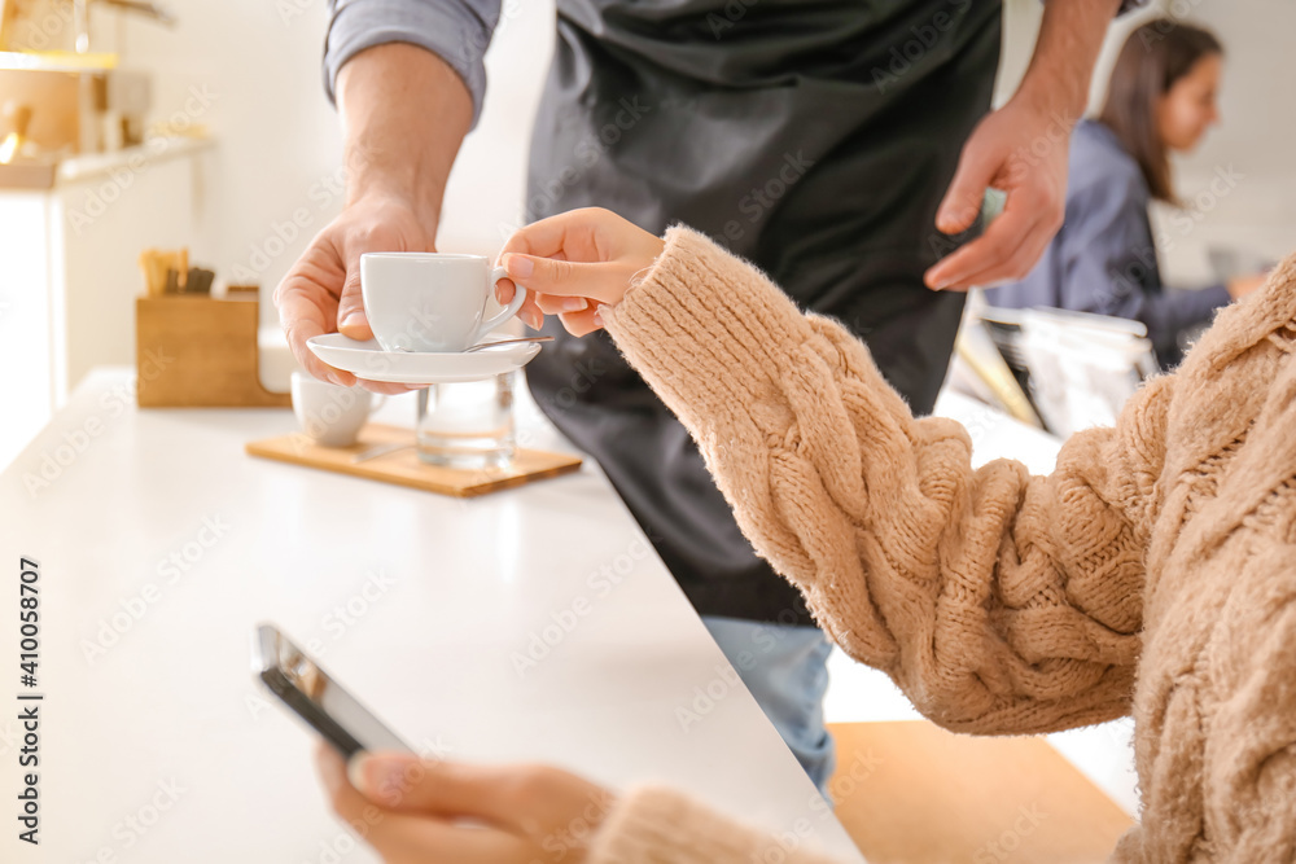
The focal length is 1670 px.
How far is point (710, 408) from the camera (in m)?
1.02
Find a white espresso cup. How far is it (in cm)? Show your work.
Position in the image: (430, 299)
Opposite edges: (360, 294), (521, 305)
Size in the image = √((521 − 360)² + (305 − 294)²) = 161 px
Real size ≈ 10.1 cm
Distance from the camera = focal length × real size ÷ size in the image = 1670 × 10.1 ÷ 161 = 104.8 cm
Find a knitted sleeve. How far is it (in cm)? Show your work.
Position in the image: (903, 504)
Opposite edges: (627, 294), (1133, 679)
Size in the image = √((1133 − 627)² + (679 − 294)²) = 636 px
Real size ≈ 38.8 cm
Distance from the camera = focal length × real size ÷ size in the image = 1670 × 38.8 ÷ 636 = 101.9 cm
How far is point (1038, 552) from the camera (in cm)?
100.4
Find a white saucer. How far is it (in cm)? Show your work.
Position in the image: (417, 362)
Opposite edges: (306, 343), (529, 362)
Size in the image = √((529 − 306)² + (362 − 343)²) = 224 px
Real size ≈ 13.5 cm
Distance from the camera = focal length × real size ÷ size in the image = 1670 × 13.5 ÷ 224 = 100.6 cm
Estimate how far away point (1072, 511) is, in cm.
99.2
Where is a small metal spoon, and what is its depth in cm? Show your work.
Position in the image: (491, 343)
Opposite edges: (397, 350), (552, 338)
Size in the image = √((552 − 397)² + (350 − 338)²) = 155 px
Real size ≈ 10.1 cm
Distance from the camera = focal length × real size ÷ size in the image = 1670 × 10.1 ÷ 155 = 108.8 cm
